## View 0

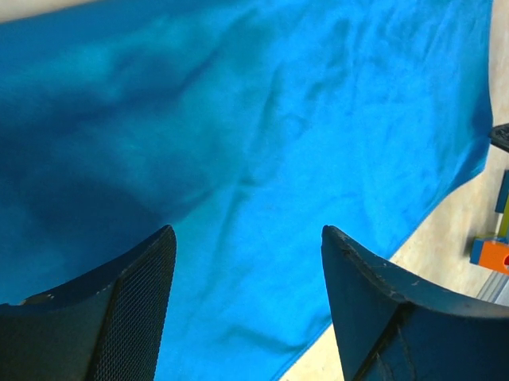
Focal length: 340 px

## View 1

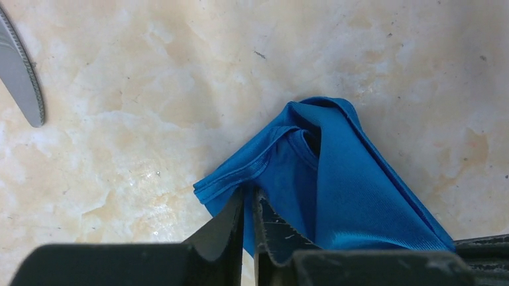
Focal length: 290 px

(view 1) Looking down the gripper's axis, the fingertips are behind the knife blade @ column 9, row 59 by 0.064 m.
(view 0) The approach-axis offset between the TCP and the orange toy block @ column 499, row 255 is 0.126 m.
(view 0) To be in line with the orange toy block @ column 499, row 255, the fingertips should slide 0.304 m to the right.
